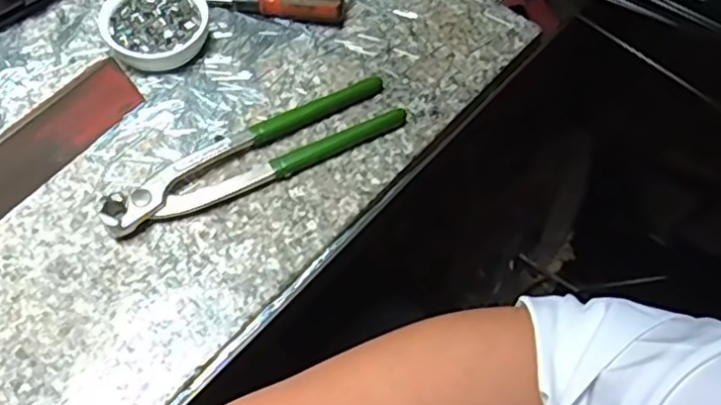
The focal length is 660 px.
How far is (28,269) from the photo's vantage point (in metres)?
0.38

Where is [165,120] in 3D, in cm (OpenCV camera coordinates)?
(-13.0, -5.5, 43.4)

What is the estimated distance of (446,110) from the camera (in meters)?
0.46

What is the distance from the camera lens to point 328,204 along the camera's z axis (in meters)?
0.41

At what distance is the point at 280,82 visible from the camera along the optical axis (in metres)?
0.46

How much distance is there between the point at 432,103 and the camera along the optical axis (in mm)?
460

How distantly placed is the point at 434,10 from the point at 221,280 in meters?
0.27

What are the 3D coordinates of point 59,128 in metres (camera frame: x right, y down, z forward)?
(-0.189, -0.047, 0.406)

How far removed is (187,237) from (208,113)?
93 mm

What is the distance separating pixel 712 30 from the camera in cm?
48.8

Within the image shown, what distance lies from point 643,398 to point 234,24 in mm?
358

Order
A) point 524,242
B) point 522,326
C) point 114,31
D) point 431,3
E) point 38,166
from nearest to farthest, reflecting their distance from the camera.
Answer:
point 522,326, point 38,166, point 114,31, point 431,3, point 524,242

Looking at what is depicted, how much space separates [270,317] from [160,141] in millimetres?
140

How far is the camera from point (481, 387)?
0.33 m

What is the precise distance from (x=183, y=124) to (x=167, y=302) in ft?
0.41

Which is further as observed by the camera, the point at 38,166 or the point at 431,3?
the point at 431,3

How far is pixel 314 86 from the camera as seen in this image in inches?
18.12

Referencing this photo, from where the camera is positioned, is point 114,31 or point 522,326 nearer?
point 522,326

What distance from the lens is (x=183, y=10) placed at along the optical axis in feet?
1.51

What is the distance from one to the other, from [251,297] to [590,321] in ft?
0.59

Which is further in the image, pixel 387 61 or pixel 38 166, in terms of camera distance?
pixel 387 61

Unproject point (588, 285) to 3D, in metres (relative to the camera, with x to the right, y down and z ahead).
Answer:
(0.417, 0.150, 1.253)

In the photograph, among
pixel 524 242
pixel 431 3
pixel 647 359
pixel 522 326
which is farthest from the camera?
pixel 524 242
